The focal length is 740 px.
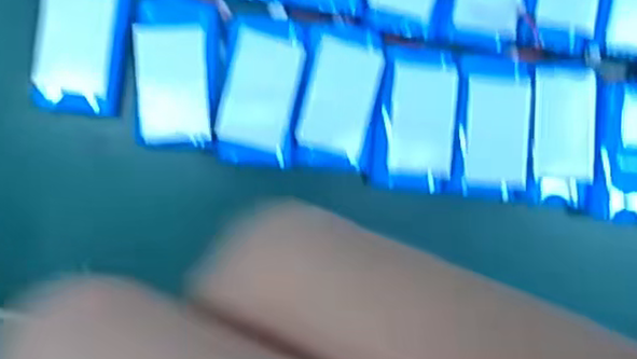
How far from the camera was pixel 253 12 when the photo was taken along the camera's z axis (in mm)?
356

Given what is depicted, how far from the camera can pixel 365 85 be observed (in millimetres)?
349

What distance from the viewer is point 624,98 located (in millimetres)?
369

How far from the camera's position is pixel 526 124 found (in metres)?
0.36

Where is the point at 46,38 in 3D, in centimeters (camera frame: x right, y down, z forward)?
(-12.1, -6.3, 33.3)

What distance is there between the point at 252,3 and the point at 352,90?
0.209 ft

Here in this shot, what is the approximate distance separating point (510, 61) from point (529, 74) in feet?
0.04

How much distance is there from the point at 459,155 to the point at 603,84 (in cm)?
8.2

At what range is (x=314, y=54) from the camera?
1.139 ft

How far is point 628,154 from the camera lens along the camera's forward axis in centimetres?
37.4

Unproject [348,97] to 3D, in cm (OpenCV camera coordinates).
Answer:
(1.4, -3.9, 34.9)

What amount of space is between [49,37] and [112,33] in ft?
0.09

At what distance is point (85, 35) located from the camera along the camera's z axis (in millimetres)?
338

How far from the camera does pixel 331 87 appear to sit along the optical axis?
0.35 m

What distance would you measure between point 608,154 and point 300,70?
0.537 feet

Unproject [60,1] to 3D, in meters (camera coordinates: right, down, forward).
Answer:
(-0.115, -0.079, 0.333)

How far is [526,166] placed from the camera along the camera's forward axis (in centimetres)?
35.8
